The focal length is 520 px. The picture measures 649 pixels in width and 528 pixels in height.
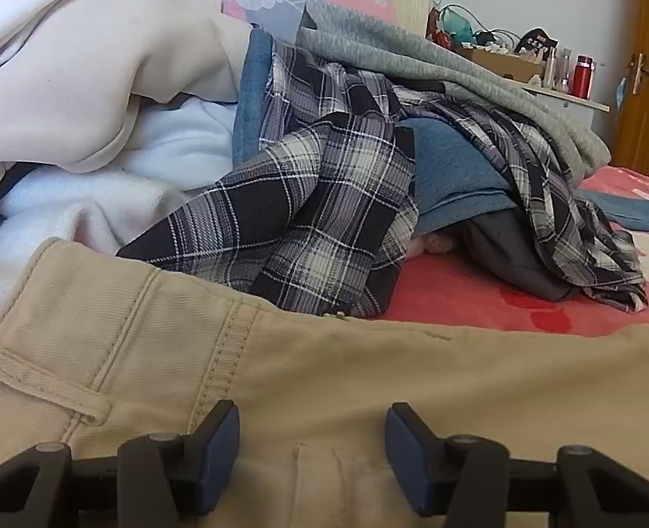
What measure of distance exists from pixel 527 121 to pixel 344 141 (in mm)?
244

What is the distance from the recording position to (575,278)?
36.0 cm

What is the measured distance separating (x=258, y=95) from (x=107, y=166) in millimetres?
104

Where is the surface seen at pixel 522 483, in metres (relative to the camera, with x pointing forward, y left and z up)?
(0.090, -0.039, -0.042)

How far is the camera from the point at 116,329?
154 millimetres

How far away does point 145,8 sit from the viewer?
29.5cm

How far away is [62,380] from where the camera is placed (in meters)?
0.14

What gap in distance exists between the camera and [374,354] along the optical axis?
0.567 ft

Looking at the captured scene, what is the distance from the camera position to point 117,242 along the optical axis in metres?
0.27

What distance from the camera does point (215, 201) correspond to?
0.23 meters

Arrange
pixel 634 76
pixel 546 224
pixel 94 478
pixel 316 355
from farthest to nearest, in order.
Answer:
pixel 634 76 → pixel 546 224 → pixel 316 355 → pixel 94 478

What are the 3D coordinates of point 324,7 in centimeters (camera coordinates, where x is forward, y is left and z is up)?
(47.9, -0.1, 25.9)

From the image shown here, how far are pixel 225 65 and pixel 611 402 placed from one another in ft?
0.97

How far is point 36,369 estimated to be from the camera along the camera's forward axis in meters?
0.13

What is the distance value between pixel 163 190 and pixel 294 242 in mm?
80

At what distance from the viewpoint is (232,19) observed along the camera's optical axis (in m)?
0.37

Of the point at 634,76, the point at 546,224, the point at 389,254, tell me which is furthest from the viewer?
the point at 634,76

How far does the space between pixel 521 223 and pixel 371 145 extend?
0.15 meters

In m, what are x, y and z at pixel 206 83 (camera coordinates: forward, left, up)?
(0.321, 0.076, 0.119)

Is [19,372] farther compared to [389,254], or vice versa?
[389,254]

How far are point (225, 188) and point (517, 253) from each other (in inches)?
8.56

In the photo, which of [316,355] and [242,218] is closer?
[316,355]

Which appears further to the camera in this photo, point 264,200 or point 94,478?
point 264,200
